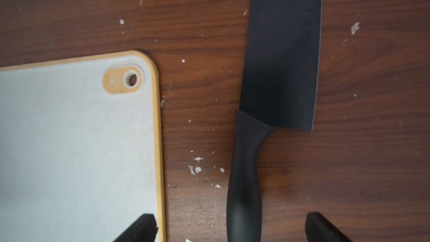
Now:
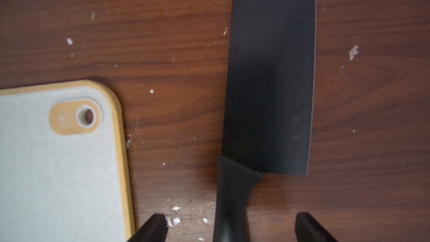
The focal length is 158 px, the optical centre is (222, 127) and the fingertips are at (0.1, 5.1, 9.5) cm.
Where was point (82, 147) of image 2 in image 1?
[126, 104]
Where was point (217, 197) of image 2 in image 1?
[234, 147]
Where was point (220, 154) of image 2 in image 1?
[238, 112]
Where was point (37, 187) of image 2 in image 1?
[89, 136]
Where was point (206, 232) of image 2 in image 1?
[223, 180]
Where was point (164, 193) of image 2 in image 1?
[189, 146]
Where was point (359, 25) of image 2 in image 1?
[360, 5]
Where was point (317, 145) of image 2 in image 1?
[322, 107]
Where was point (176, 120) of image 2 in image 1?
[202, 84]
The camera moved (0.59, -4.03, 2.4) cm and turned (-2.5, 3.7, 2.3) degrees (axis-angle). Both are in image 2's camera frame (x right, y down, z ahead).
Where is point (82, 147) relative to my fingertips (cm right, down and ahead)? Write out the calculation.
In image 1: (126, 104)
Lens distortion: small
Corrected for the turn = (126, 104) rotated by (2.5, -3.7, -2.3) degrees = (110, 100)
Parallax in y = 100 - 147 = -47 px
Pixels from centre = 100 - 127 = -27 px
Depth = (focal length × move down - pixels from centre × move ahead) / parallax = (158 × (-4.03) - (-27) × 2.4) / (-47) = (-636.74 - (-64.8)) / (-47) = -571.94 / (-47) = 12.2 cm
Right of the camera = (x - centre x) × depth / focal length = (82 - 222) × 12.2 / 158 = -10.8 cm
Down from the camera = (y - centre y) × depth / focal length = (147 - 127) × 12.2 / 158 = 1.5 cm
Offset = (right, down, depth) - fingertips = (-10.8, 1.5, 12.2) - (0.1, 5.1, 9.5) = (-10.9, -3.6, 2.7) cm
Would closing now pinch that exact spot? no
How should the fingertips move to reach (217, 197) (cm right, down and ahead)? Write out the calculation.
In image 1: (234, 147)
Lens distortion: small
Corrected for the turn = (234, 147) rotated by (2.5, -3.7, -2.3) degrees = (224, 140)
Parallax in y = 140 - 197 = -57 px
Pixels from centre = 140 - 127 = 13 px
Depth = (focal length × move down - pixels from centre × move ahead) / parallax = (158 × (-4.03) - 13 × 2.4) / (-57) = (-636.74 - 31.2) / (-57) = -667.94 / (-57) = 11.7 cm
Right of the camera ≈ -0.3 cm
Down from the camera ≈ 4.8 cm
Offset = (right, down, depth) - fingertips = (-0.3, 4.8, 11.7) - (0.1, 5.1, 9.5) = (-0.4, -0.3, 2.2) cm
Would closing now pinch that exact spot? no
